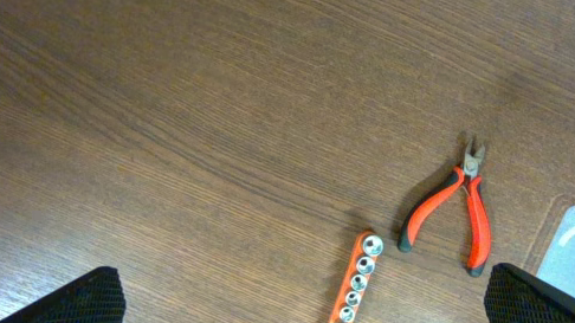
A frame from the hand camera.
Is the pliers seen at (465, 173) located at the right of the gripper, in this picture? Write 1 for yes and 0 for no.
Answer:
1
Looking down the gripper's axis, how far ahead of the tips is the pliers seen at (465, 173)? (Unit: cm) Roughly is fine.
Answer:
21 cm.
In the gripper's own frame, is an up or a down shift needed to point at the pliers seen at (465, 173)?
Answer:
Down.
